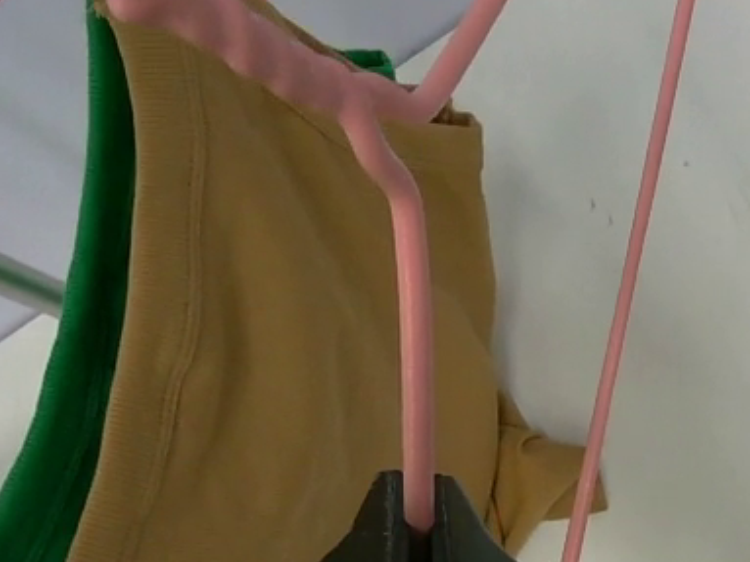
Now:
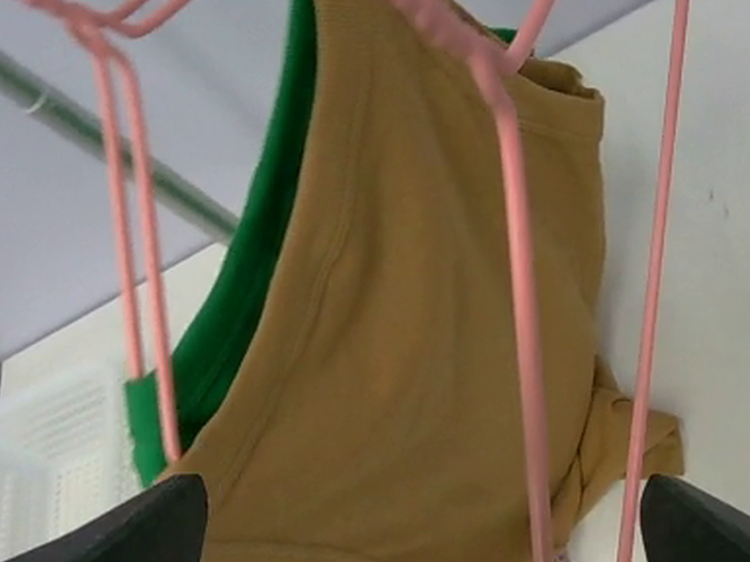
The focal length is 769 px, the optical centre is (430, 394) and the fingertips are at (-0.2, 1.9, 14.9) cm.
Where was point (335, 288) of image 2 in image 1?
[193, 401]
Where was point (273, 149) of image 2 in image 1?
[89, 242]
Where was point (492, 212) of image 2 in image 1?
[375, 270]
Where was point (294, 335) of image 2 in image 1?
[147, 470]
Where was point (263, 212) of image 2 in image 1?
[87, 319]
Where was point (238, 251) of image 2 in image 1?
[59, 373]
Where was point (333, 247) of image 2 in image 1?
[183, 354]
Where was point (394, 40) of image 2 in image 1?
[229, 82]
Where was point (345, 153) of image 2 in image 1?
[184, 237]
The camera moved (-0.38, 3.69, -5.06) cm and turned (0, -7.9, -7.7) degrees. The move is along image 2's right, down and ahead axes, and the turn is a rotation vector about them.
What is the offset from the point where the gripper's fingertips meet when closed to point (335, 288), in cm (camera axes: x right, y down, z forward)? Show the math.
In image 1: (193, 401)
Lens distortion: small
With the camera's turn undone = (193, 401) rotated by (0, 7.9, 7.7) degrees = (306, 377)
Disparity in y = 377 - 288 = 89 px
Pixels from centre = 377 - 394 = -17 px
Depth = (focal length × move down - pixels from centre × move ahead) / disparity = (769 × 3.69 - (-17) × (-5.06)) / 89 = (2837.61 - 86.02) / 89 = 2751.59 / 89 = 30.9 cm
Right of the camera = (x - centre x) × depth / focal length = (335 - 430) × 30.9 / 769 = -3.8 cm
Down from the camera = (y - centre y) × depth / focal length = (288 - 394) × 30.9 / 769 = -4.3 cm
Offset = (right, down, depth) - fingertips = (-3.8, -4.3, 30.9) - (-0.2, 1.9, 14.9) = (-3.6, -6.2, 16.0) cm
Between the fingers? no
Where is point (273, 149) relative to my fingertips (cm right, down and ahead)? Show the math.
In image 1: (89, 242)
Lens distortion: small
With the camera's turn undone = (89, 242) rotated by (0, 7.9, 7.7) degrees = (231, 214)
Disparity in y = 214 - 149 = 65 px
Pixels from centre = 214 - 394 = -180 px
Depth = (focal length × move down - pixels from centre × move ahead) / disparity = (769 × 3.69 - (-180) × (-5.06)) / 65 = (2837.61 - 910.8) / 65 = 1926.81 / 65 = 29.6 cm
Right of the camera = (x - centre x) × depth / focal length = (273 - 430) × 29.6 / 769 = -6.0 cm
Down from the camera = (y - centre y) × depth / focal length = (149 - 394) × 29.6 / 769 = -9.4 cm
Offset = (right, down, depth) - fingertips = (-6.0, -9.4, 29.6) - (-0.2, 1.9, 14.9) = (-5.8, -11.3, 14.7) cm
Between the fingers? no
